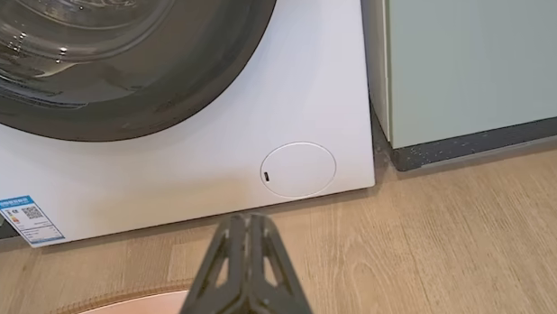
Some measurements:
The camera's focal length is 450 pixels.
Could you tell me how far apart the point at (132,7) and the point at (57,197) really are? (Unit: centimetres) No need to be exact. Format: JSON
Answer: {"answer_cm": 34}
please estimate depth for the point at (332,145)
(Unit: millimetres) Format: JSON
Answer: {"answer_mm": 646}
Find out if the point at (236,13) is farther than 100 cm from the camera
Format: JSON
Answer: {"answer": false}
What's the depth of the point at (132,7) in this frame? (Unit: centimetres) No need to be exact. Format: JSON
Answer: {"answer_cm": 51}
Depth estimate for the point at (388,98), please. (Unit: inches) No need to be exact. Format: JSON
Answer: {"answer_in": 24}
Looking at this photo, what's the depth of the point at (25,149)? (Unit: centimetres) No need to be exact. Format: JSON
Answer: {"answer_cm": 61}
